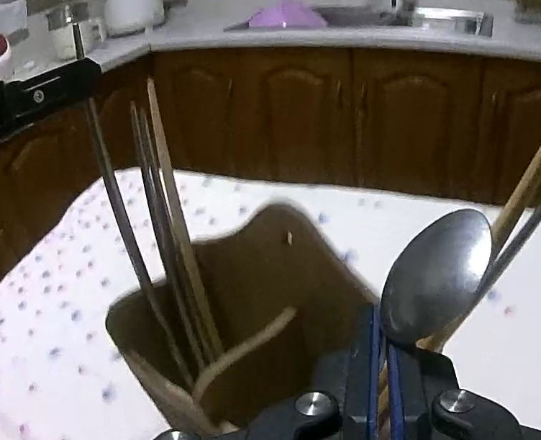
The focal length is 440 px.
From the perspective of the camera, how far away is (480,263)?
0.298 ft

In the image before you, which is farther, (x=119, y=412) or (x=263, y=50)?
(x=263, y=50)

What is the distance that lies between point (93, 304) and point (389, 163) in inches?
39.28

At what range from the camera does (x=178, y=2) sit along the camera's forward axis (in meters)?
1.84

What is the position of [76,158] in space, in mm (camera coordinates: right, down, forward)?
(-581, -168, 1213)

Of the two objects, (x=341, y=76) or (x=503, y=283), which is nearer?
(x=503, y=283)

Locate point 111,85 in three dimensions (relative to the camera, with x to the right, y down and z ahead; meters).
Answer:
(-0.514, -0.404, 1.285)

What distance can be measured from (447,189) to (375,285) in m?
0.92

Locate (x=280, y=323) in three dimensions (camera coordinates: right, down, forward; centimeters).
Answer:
(0.4, 4.6, 19.3)

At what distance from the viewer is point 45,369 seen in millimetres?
349

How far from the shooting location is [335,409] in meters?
0.08

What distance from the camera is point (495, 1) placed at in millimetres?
1257

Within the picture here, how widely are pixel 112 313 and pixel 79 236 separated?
1.146 ft

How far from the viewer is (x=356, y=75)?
1.13 m

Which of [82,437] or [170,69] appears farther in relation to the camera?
[170,69]

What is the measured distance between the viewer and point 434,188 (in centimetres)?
120.7

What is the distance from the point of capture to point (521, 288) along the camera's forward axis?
1.119 ft

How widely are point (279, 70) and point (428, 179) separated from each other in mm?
533

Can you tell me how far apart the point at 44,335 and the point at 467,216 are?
410 millimetres

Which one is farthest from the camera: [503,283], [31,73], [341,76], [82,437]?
[31,73]

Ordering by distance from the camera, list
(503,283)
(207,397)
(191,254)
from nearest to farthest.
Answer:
(207,397) < (191,254) < (503,283)

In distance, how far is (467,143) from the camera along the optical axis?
108.9 centimetres

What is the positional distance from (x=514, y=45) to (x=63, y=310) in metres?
1.08
